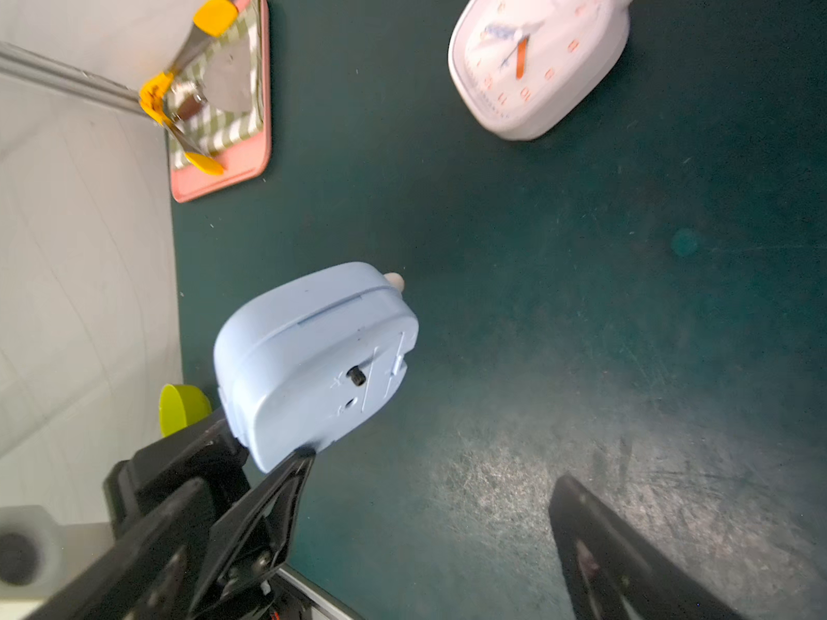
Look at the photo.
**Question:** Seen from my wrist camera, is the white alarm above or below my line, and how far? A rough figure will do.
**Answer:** Up by 0.12 m

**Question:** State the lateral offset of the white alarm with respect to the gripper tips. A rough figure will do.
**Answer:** Right by 0.10 m

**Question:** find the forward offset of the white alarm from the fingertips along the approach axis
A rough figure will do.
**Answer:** 0.20 m

